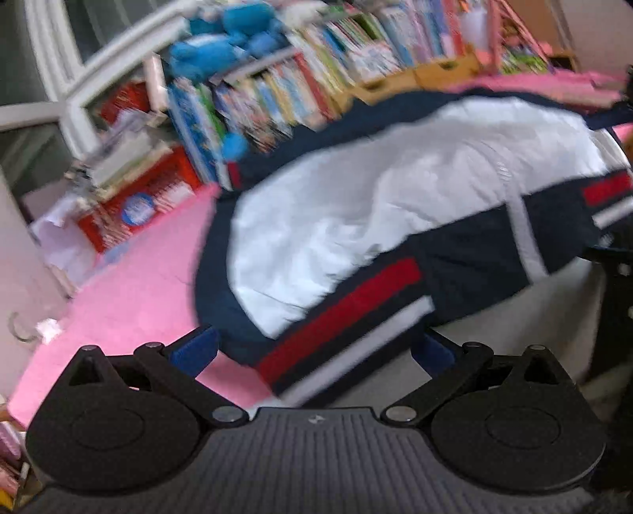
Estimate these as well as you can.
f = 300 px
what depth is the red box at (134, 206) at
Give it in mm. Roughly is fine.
About 617 millimeters from the camera.
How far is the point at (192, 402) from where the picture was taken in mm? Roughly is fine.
Roughly 62 millimeters.
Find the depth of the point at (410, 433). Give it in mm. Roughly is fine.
Depth: 52 millimeters.
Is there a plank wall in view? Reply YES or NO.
NO.
